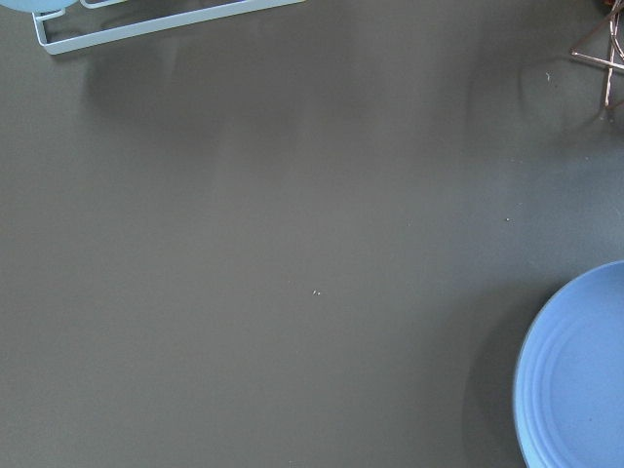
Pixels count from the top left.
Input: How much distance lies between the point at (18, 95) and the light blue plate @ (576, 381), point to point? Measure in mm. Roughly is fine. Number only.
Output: 515
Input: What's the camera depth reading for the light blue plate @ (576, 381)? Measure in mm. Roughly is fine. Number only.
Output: 372
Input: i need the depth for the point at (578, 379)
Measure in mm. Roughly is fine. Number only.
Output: 372
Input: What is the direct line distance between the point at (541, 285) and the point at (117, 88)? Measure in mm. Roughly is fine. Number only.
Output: 391
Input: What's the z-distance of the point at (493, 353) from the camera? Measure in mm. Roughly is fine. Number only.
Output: 372
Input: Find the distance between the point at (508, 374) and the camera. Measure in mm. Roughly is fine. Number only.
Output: 371
